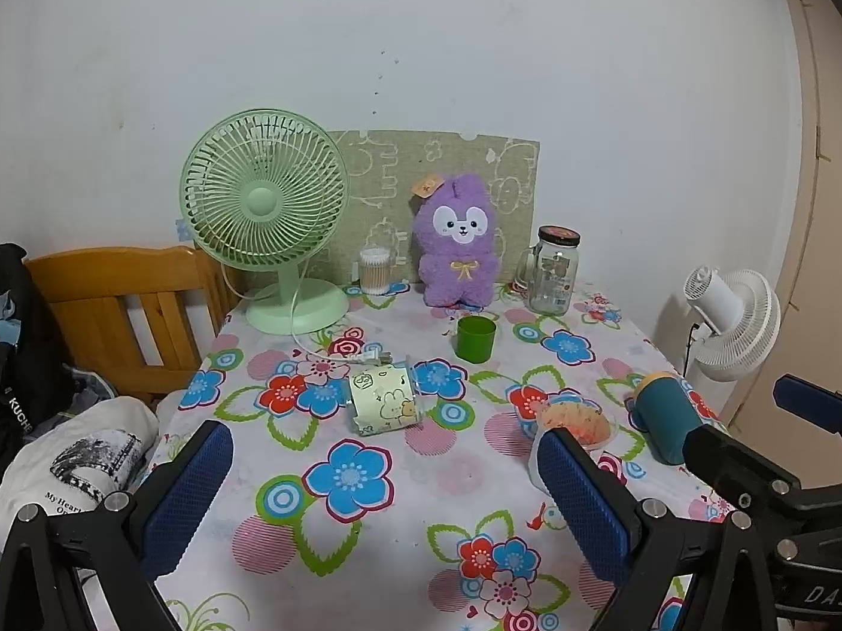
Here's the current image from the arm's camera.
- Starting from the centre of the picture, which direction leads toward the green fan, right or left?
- left
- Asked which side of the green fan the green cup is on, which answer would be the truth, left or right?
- right
